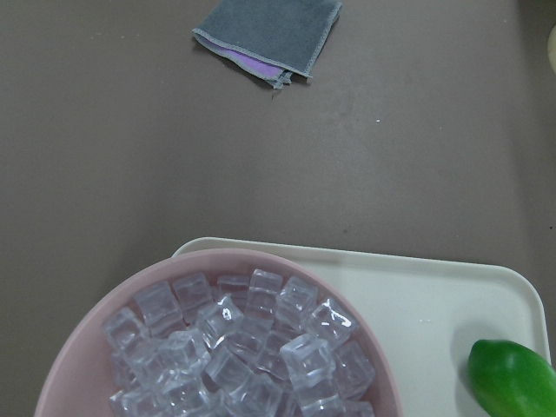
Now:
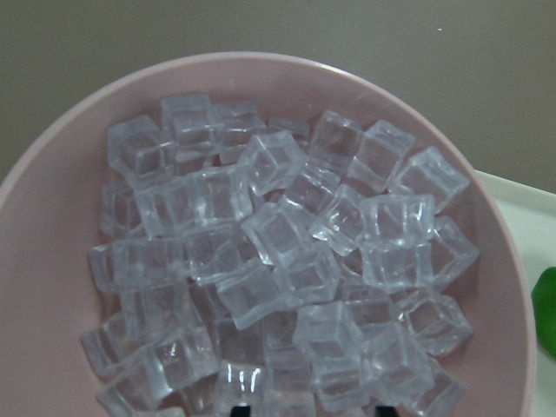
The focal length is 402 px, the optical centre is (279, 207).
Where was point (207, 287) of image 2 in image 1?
out of view
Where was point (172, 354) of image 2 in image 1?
out of view
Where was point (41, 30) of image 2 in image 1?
[60, 206]
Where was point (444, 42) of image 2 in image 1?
[383, 133]
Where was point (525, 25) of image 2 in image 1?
[461, 95]
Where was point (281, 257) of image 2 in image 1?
[232, 394]
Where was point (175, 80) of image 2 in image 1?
[140, 282]
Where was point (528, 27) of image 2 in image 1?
[464, 96]
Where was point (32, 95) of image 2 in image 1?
[61, 262]
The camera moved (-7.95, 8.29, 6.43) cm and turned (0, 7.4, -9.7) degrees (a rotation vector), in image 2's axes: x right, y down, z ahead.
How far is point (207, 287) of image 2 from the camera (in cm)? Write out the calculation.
Match in image 1: out of view, so can't triangulate
Estimated depth: about 17.5 cm
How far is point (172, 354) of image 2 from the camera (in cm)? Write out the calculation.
Match in image 1: out of view, so can't triangulate
Estimated depth: about 17.2 cm
